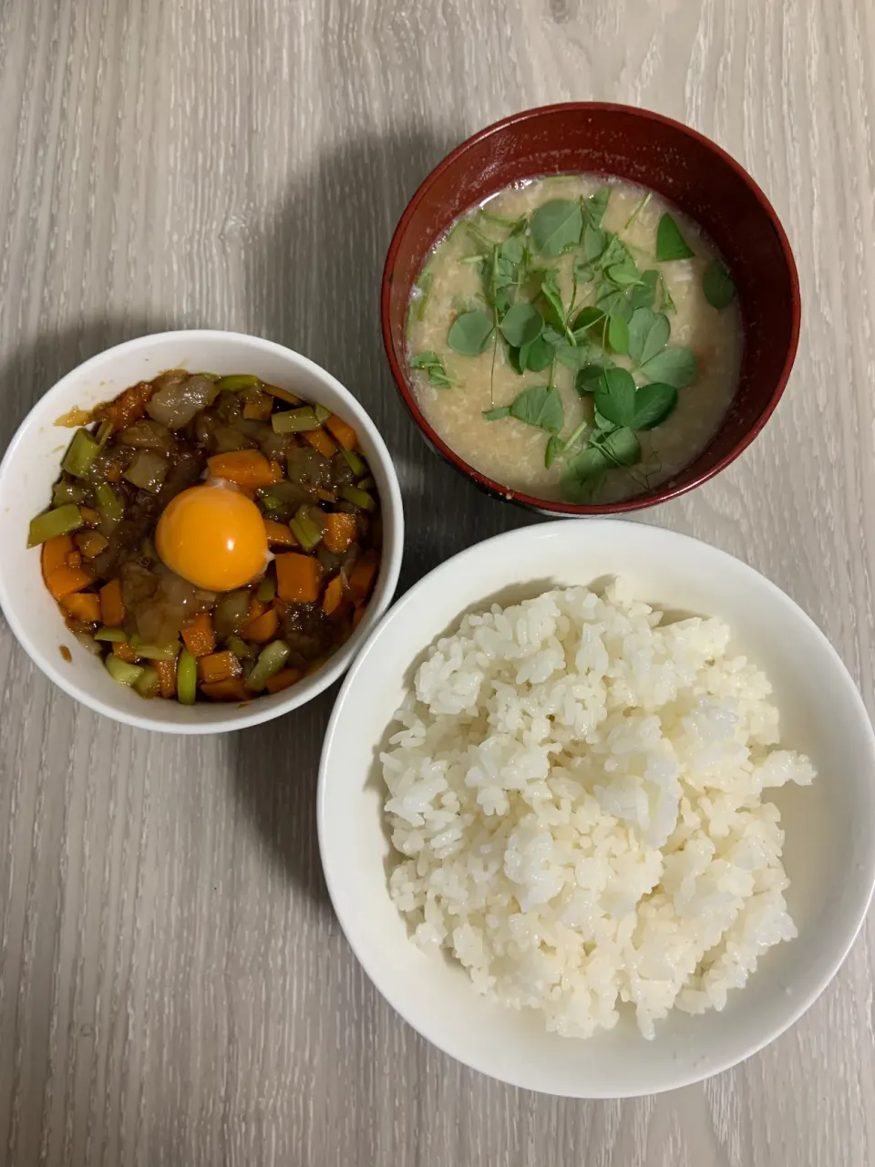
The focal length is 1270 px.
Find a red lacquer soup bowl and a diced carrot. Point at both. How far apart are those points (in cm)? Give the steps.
Red lacquer soup bowl: pixel (658, 171), depth: about 38.0 cm
Diced carrot: pixel (242, 468), depth: about 35.6 cm
Gap across the image: about 15.0 cm
Depth gap = 38.0 - 35.6 = 2.4 cm
Distance = sqrt(gap across the image^2 + depth gap^2) = sqrt(15.0^2 + 2.4^2) = 15.2 cm
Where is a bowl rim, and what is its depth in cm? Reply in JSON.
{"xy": [520, 494], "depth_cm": 34.6}
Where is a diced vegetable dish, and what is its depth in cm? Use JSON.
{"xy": [211, 537], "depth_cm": 34.5}
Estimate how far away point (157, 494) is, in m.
0.363
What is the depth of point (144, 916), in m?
0.380
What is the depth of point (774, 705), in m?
0.358
